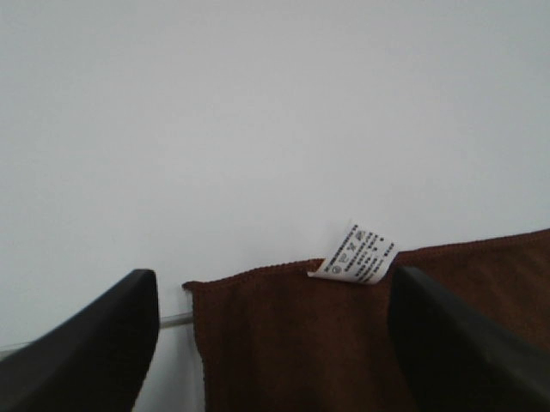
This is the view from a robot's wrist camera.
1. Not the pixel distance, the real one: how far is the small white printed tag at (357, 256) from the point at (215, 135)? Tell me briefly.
Roughly 118 mm in a straight line.
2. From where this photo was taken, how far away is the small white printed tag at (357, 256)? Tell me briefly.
Approximately 190 mm.
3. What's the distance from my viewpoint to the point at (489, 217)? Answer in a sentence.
I'd estimate 223 mm.
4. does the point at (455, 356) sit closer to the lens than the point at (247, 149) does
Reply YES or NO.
YES.
